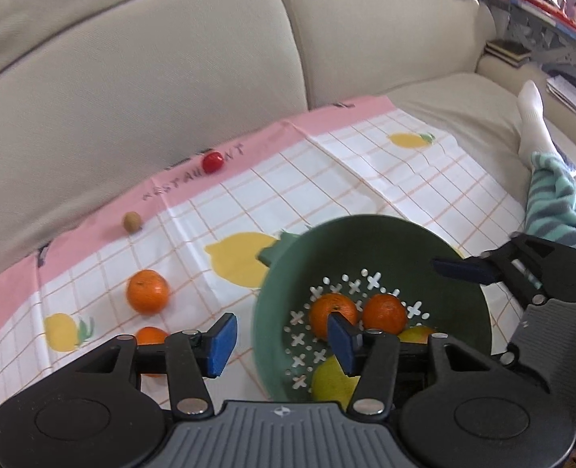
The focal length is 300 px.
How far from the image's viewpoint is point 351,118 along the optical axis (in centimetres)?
49.0

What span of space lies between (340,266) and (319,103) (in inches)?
15.61

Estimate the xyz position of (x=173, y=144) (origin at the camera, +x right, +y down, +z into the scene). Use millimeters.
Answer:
(-182, -145, 441)

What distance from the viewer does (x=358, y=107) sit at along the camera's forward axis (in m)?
0.508

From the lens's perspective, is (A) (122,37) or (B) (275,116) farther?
(B) (275,116)

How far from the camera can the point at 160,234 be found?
1.142ft

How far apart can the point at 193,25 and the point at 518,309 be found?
1.991 feet

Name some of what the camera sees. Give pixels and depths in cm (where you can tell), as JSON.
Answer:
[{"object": "green colander bowl", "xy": [380, 245], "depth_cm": 27.2}, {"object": "white sock", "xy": [533, 112]}, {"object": "red fruit", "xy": [212, 162], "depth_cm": 40.8}, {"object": "beige sofa", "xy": [119, 80], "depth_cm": 35.3}, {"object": "cloth", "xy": [320, 172], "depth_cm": 40.1}, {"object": "small brown fruit", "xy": [132, 221], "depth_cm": 34.5}]

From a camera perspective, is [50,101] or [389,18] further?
[389,18]

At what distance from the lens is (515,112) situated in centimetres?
56.8

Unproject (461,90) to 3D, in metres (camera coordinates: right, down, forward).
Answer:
(0.450, -0.377, 0.622)

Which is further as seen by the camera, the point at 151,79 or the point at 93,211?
the point at 93,211

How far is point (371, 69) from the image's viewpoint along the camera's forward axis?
0.571m

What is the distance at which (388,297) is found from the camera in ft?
0.858

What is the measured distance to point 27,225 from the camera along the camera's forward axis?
34.9 centimetres

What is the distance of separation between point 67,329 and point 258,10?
559 mm

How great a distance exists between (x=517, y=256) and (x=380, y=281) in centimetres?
16.1

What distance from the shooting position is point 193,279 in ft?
1.003
